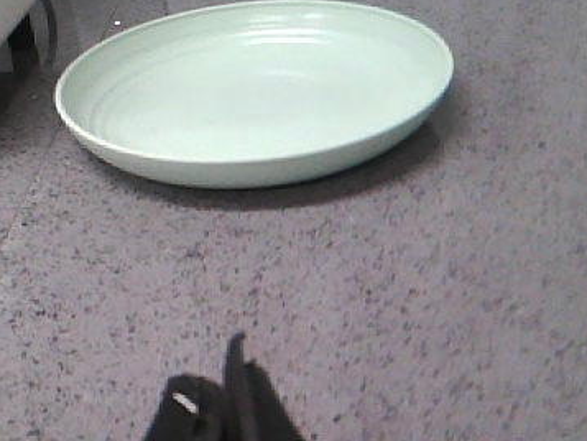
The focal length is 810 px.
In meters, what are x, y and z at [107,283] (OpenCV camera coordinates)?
(-0.072, 0.025, 0.308)

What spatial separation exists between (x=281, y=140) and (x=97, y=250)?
0.109m

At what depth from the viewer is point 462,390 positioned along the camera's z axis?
255 millimetres

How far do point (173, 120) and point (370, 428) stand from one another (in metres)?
0.219

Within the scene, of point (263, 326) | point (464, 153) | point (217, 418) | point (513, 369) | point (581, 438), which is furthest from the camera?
point (464, 153)

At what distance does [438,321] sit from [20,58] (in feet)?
1.146

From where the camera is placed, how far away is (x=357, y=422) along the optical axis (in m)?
0.246

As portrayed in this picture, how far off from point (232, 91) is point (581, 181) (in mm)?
182

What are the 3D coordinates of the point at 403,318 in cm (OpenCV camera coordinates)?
(3.7, 3.3, 28.3)

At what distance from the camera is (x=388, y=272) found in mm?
306

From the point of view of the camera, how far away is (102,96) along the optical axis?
42.6 cm

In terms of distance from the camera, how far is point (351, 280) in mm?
302

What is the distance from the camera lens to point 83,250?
1.072ft

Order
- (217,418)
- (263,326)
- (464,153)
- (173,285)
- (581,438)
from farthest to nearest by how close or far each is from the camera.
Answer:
(464,153)
(173,285)
(263,326)
(581,438)
(217,418)

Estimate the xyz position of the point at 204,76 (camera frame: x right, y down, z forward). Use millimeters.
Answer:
(-50, -81, 454)

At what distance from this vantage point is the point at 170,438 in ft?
0.301

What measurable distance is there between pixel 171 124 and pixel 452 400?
8.59 inches

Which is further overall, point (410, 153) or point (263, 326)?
point (410, 153)

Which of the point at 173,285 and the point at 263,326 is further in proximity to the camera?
the point at 173,285

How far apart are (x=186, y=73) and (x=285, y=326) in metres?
0.220

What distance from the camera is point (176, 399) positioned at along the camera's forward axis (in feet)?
0.337

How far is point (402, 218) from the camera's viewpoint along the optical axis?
0.336 metres
